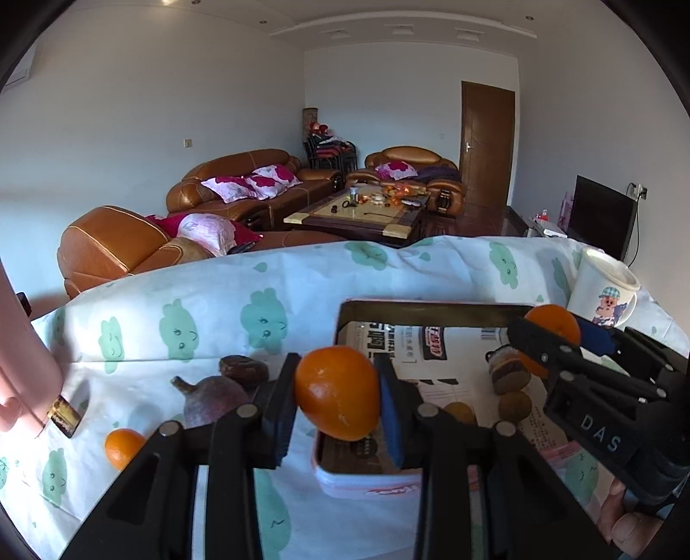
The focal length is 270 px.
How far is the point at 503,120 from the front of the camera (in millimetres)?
2862

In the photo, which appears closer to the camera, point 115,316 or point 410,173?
point 115,316

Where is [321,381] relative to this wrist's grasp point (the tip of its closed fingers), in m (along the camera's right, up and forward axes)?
(-0.006, 0.003, -0.037)

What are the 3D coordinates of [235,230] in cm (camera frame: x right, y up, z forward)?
(-53.5, 34.0, 129.0)

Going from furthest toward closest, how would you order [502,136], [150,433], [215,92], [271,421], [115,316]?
[502,136], [215,92], [115,316], [150,433], [271,421]

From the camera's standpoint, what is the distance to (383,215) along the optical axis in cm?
161.7

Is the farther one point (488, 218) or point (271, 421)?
point (488, 218)

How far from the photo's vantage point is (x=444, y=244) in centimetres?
28.6

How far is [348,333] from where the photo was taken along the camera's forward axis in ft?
0.780

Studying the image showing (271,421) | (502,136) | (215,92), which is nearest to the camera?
(271,421)

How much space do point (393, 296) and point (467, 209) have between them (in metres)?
4.026

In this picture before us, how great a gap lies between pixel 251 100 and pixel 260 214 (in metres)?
2.050

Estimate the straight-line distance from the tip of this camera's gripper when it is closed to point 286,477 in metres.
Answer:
0.090

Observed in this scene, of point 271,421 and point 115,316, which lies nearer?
point 271,421

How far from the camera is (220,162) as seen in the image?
2.320 m

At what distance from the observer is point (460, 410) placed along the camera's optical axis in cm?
15.3

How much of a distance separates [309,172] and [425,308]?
3.506 meters

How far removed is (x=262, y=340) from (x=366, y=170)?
11.673 ft

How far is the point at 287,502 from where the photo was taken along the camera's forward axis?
12.4 centimetres

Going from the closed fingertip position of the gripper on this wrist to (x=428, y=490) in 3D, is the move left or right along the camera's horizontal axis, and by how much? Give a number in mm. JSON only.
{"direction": "right", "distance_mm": 23}

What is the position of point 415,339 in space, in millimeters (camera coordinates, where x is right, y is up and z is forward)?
(72, -41, 234)

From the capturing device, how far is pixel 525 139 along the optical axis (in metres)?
2.663

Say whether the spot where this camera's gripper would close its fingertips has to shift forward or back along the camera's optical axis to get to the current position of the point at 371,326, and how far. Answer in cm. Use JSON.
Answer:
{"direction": "forward", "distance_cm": 11.0}

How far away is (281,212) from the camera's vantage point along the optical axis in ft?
7.434

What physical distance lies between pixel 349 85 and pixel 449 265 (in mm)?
4591

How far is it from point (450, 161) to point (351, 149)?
1.551 m

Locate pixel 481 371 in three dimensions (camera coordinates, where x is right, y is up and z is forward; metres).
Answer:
(0.129, -0.069, 0.203)
